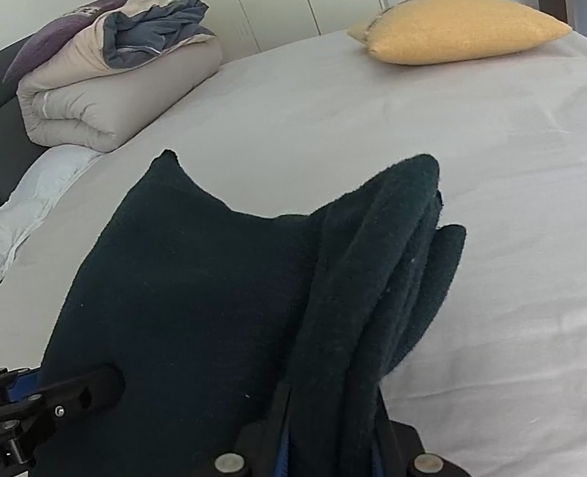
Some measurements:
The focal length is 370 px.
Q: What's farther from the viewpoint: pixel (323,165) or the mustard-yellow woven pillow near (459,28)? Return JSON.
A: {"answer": "mustard-yellow woven pillow near (459,28)"}
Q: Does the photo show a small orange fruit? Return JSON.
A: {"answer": false}
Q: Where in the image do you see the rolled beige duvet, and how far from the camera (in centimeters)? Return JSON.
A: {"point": [113, 88], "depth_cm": 102}
